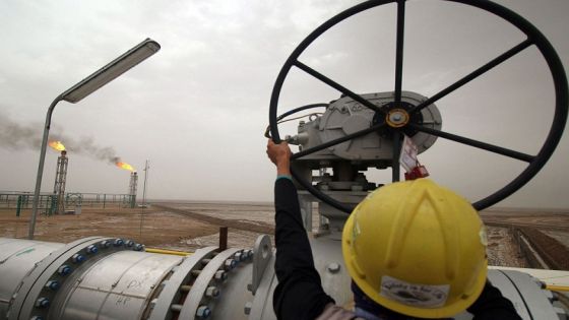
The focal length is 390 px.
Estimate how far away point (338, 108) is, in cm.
149.0
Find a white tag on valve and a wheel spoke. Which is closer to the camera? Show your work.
White tag on valve: at (408, 154), depth ≈ 116.2 cm
Wheel spoke: at (475, 143), depth ≈ 129.9 cm
Depths: 116.2 < 129.9
Closer: white tag on valve
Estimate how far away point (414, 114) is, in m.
1.332
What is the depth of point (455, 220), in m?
0.784
